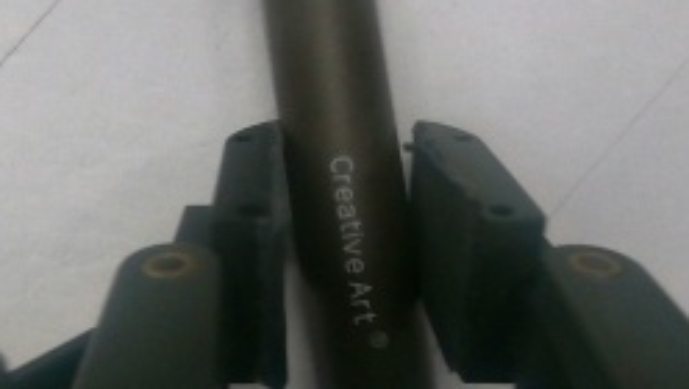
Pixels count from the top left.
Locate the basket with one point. I can't tell, because I don't see any basket.
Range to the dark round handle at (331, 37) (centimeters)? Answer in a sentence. In this image, the depth of the dark round handle at (331, 37) is roughly 9.4cm.
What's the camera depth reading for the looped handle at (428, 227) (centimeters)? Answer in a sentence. I can't tell, because I don't see any looped handle.
